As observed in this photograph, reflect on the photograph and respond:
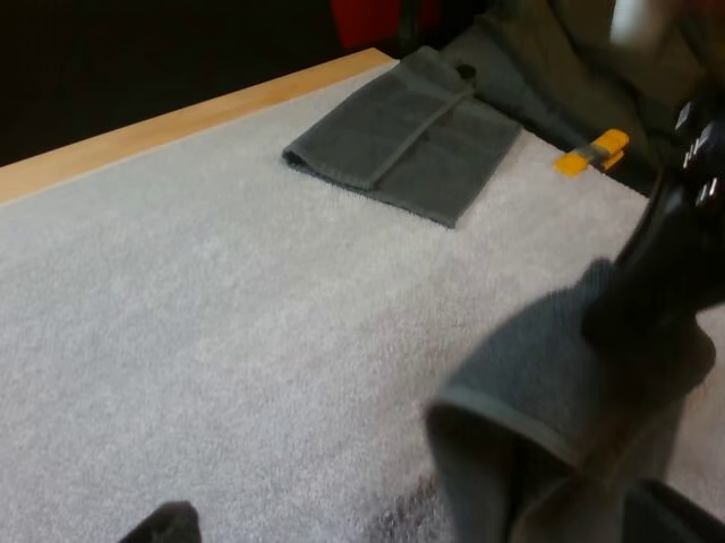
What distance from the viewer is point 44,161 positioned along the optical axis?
0.63 metres

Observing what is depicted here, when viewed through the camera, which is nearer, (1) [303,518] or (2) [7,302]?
(1) [303,518]

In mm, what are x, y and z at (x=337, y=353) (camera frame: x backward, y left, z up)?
(-502, 29, -51)

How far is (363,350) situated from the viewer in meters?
0.51

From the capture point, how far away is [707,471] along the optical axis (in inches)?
17.80

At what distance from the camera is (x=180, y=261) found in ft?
1.82

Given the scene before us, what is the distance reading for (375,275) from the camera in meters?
0.56

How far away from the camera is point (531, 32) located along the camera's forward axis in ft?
3.41

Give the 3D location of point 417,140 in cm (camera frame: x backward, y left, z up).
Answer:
(-68.3, -4.0, 14.1)

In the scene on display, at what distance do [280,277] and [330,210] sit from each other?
9.3cm

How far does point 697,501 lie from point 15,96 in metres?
0.71

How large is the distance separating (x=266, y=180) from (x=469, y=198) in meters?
0.19

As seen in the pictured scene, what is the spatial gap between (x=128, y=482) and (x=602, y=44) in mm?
886

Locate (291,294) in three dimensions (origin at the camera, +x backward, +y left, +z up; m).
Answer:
(-0.540, 0.067, -0.009)

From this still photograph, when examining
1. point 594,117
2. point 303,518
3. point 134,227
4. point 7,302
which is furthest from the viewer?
point 594,117

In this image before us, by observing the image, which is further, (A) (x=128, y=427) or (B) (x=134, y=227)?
(B) (x=134, y=227)

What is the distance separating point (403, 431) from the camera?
0.46 metres

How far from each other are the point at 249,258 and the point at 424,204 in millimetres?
165

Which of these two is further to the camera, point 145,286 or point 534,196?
point 534,196

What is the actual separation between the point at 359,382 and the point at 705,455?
0.23m

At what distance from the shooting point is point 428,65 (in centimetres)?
78.3

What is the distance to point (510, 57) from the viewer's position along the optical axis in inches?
41.54

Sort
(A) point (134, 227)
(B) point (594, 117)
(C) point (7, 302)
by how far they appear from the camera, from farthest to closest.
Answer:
(B) point (594, 117) > (A) point (134, 227) > (C) point (7, 302)
